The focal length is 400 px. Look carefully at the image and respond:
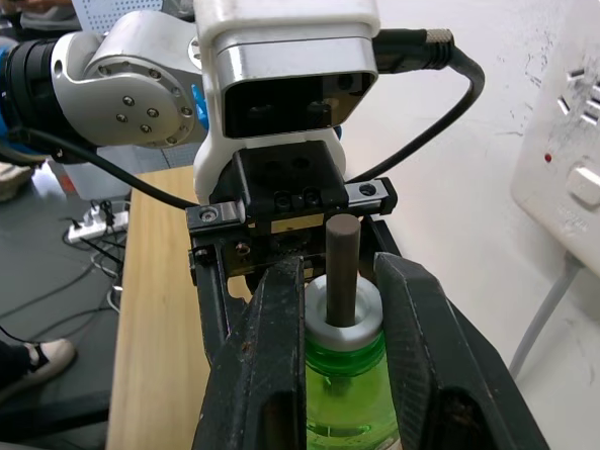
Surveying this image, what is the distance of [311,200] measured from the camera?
140 millimetres

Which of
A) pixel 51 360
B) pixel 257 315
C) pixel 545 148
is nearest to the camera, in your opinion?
pixel 257 315

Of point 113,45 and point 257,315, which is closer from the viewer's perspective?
point 257,315

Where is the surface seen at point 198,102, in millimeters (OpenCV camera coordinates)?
(-51, -62, 201)

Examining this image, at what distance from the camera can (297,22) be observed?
9.5 centimetres

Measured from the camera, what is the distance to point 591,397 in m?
0.22

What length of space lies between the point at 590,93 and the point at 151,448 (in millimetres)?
334

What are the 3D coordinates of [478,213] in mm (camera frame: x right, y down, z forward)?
(131, -8, 285)

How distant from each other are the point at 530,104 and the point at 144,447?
339mm

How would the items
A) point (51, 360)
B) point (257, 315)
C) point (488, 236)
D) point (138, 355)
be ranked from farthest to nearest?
point (51, 360)
point (138, 355)
point (488, 236)
point (257, 315)

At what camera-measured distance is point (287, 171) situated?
14.3 cm

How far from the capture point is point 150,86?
0.19 m

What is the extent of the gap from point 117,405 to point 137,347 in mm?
52

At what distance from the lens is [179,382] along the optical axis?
0.32 metres

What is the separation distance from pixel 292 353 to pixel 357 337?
3.0 cm

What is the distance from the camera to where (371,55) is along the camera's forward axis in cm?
10.2

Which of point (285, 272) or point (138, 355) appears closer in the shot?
point (285, 272)

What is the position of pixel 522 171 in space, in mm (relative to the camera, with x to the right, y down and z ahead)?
(117, -28, 204)

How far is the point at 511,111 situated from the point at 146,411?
33.1 centimetres

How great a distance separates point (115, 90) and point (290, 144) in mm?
104

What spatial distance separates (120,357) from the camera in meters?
0.34

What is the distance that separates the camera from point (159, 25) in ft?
0.67

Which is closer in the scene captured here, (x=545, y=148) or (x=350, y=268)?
(x=350, y=268)
